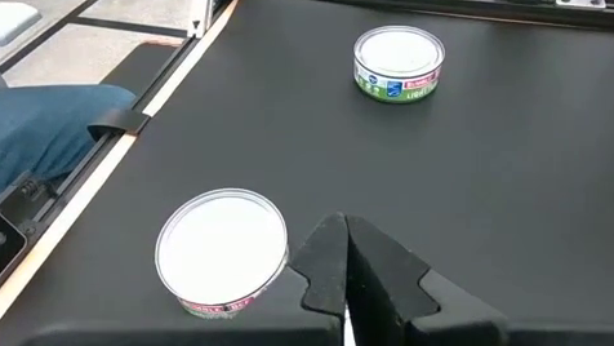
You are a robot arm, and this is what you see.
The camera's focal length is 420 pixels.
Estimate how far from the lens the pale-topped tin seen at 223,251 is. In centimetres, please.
27.1 centimetres
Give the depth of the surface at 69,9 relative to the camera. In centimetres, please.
228.4 centimetres
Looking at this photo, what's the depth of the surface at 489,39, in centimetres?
45.7 centimetres
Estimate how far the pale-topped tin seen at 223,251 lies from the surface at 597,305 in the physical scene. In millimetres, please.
241 millimetres
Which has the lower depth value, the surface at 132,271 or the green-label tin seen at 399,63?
the surface at 132,271
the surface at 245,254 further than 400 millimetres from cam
no
